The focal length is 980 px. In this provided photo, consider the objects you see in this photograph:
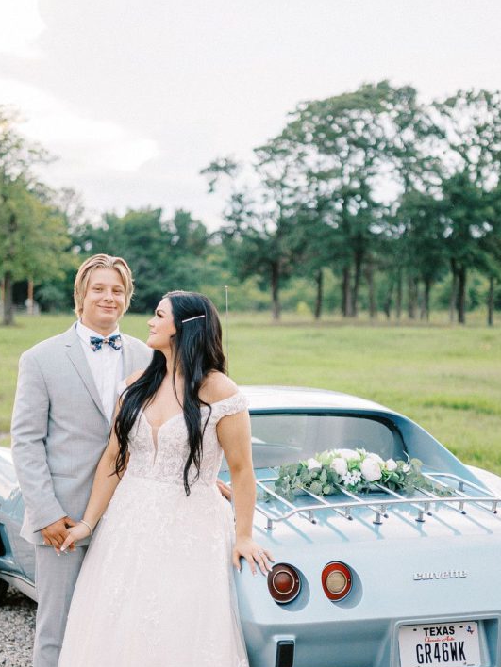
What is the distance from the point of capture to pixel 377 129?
52310 mm

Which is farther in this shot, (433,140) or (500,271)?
(433,140)

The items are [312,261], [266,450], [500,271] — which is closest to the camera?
[266,450]

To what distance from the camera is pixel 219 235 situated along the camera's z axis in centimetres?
6129

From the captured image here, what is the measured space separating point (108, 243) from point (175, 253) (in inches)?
224

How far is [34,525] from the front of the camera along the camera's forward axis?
11.6 ft

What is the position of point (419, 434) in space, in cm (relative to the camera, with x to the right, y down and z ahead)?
(81, 49, 469)

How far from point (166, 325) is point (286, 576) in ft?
3.25

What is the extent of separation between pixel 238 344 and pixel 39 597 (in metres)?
31.0

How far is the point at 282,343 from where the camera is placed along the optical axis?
1374 inches

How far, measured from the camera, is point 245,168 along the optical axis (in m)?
59.0

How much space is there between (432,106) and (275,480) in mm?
43853

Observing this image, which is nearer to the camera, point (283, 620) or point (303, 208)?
point (283, 620)

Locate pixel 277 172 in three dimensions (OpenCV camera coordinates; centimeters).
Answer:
(157, -924, 5666)

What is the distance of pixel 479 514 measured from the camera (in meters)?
3.89

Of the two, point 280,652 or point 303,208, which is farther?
point 303,208

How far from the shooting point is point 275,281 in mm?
57963

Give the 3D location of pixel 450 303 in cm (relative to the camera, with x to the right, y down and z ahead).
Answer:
(736, -109, 3604)

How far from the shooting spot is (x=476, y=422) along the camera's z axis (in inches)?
559

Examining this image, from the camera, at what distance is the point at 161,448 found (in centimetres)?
347

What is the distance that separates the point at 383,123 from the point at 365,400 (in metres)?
48.8

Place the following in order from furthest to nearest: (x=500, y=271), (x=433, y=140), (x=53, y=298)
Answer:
(x=53, y=298)
(x=433, y=140)
(x=500, y=271)

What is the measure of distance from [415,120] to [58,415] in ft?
156
